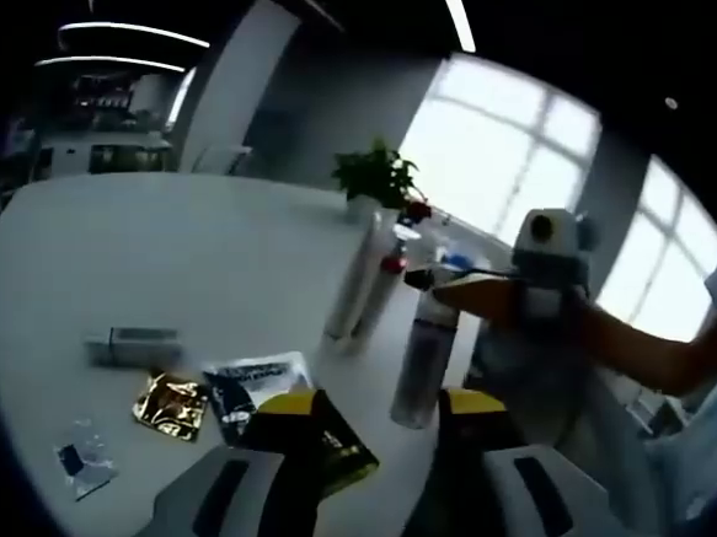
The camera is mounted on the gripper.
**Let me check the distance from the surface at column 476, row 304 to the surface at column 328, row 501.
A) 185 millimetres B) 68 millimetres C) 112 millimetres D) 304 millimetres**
A)

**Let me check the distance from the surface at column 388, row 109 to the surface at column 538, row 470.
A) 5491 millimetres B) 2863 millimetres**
B)

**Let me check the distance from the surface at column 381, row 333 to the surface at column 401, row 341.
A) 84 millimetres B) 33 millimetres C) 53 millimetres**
B)

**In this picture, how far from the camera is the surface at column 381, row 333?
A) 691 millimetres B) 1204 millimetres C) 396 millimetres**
C)

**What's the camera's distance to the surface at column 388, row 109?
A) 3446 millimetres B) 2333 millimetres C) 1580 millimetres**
B)

